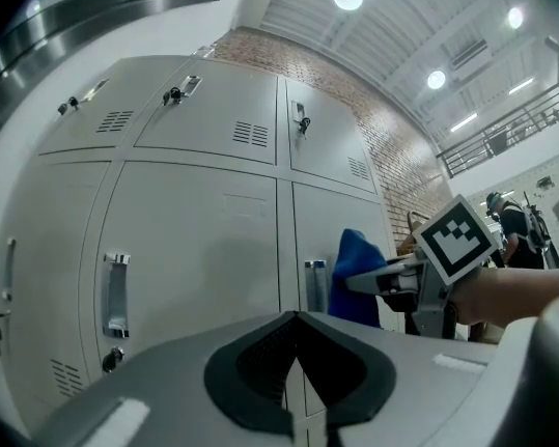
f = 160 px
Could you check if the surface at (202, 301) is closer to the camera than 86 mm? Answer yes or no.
No
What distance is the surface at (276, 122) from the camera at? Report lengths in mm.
Around 336 mm
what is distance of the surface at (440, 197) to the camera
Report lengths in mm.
Around 2451 mm
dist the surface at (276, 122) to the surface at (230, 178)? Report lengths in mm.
Around 197 mm
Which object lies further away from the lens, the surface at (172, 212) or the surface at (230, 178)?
The surface at (230, 178)
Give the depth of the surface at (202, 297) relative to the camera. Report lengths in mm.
Around 177 mm
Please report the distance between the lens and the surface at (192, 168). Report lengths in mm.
Around 231 mm
